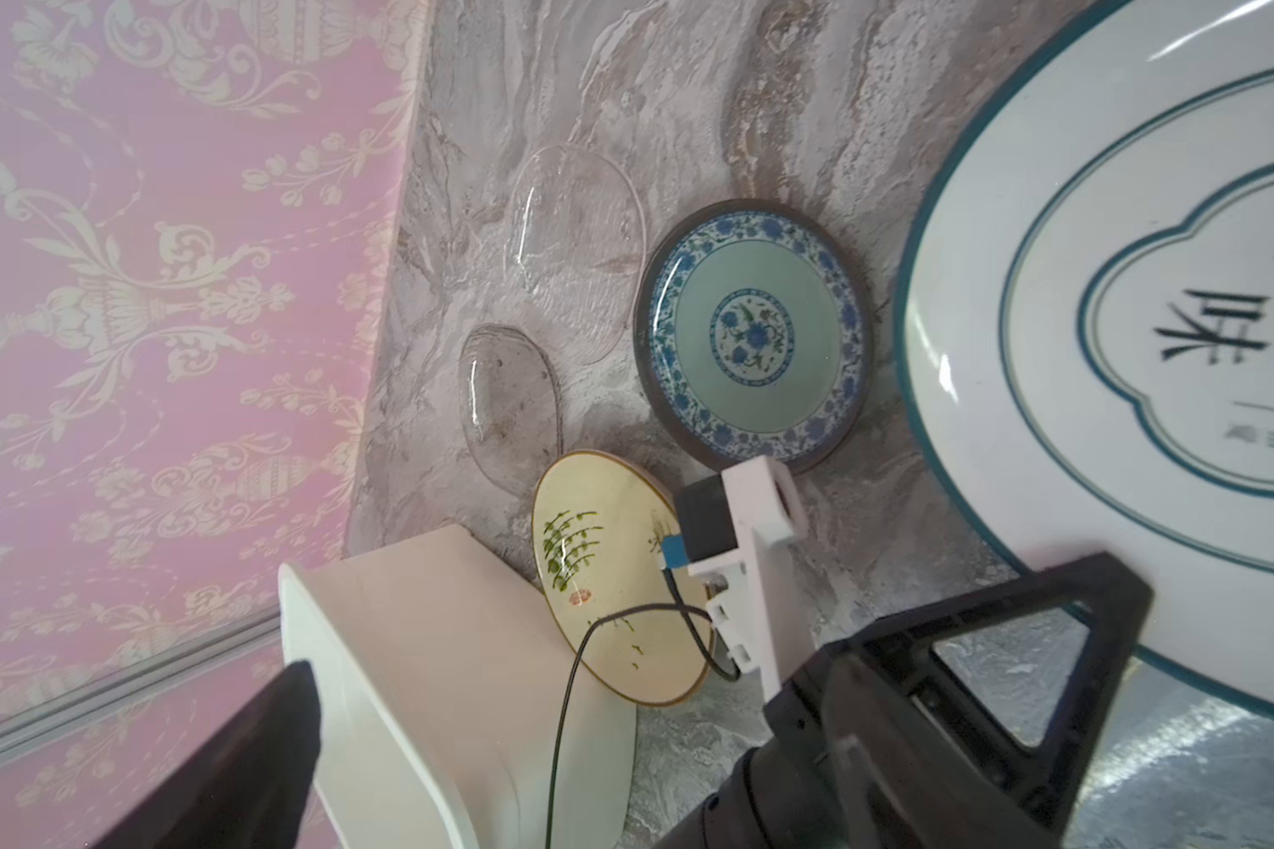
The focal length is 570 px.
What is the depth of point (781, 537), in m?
0.231
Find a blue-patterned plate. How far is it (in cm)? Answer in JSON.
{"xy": [752, 307], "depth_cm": 33.3}
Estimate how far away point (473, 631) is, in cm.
47.0
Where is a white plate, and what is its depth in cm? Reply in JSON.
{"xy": [1136, 342], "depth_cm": 16.1}
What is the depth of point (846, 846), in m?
0.060
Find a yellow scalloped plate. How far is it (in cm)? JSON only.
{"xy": [604, 515], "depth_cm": 45.2}
